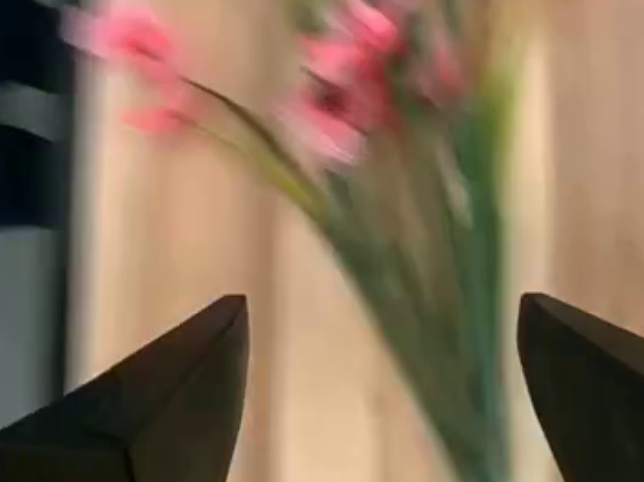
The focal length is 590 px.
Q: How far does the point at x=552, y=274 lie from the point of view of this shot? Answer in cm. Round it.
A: 16
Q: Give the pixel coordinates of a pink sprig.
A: x=351, y=69
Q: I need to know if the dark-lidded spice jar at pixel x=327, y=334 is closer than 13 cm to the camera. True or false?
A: Not in the image.
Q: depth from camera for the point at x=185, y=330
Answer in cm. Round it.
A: 9
